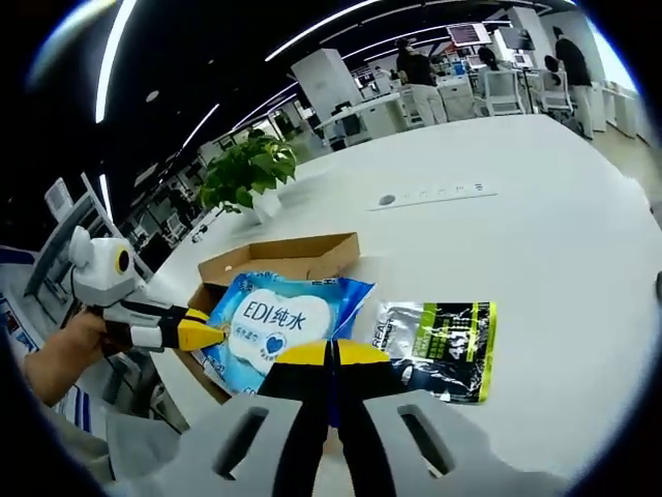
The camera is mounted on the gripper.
In camera coordinates, the surface at column 478, row 263 has a depth of 25.2 centimeters.
Looking through the camera, the surface at column 208, row 229 is about 115.9 centimeters away.
For the surface at column 424, row 265 versus the surface at column 480, row 344, closer to the camera is the surface at column 480, row 344.
The segment joining the surface at column 480, row 344 and the surface at column 380, row 173 has a length of 53.5 centimeters.
Between the surface at column 246, row 156 and the surface at column 159, row 168, the one that lies farther from the camera is the surface at column 159, row 168.
The surface at column 380, row 173 lies at roughly 60.7 centimeters from the camera.
